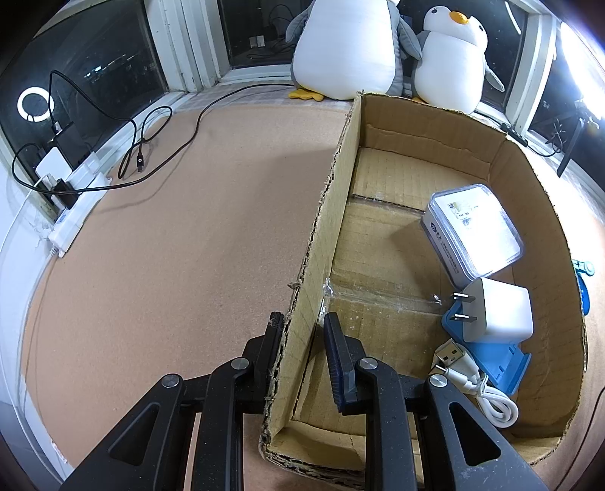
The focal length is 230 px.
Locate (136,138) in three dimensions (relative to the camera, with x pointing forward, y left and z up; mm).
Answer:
(294, 297, 214)

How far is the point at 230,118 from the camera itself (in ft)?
0.928

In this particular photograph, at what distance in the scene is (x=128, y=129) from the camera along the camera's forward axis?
0.971 feet

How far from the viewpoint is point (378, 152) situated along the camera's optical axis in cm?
20.9

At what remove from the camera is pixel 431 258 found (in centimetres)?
14.8

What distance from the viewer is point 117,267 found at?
16.7cm

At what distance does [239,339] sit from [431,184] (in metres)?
0.205

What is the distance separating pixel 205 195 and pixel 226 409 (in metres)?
0.191

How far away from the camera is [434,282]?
13.8 cm

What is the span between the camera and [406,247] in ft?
0.504

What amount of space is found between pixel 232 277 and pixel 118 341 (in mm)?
114

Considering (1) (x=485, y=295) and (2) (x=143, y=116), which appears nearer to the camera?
(1) (x=485, y=295)

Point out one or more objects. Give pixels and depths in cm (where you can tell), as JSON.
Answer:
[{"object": "clear-lidded plastic case", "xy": [475, 227]}, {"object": "cardboard box", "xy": [321, 242]}, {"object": "white plug adapter", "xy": [499, 315], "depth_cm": 9.0}, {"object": "white USB cable", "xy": [477, 382]}, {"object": "blue stand", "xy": [492, 359]}, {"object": "tan felt mat", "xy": [169, 246], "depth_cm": 17.4}]

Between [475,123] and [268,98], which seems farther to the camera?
[268,98]

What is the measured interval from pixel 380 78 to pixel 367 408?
37.6 centimetres

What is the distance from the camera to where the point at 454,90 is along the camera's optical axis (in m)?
0.228

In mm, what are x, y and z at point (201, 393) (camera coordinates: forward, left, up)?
(66, 36, -48)

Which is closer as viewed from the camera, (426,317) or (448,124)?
(426,317)
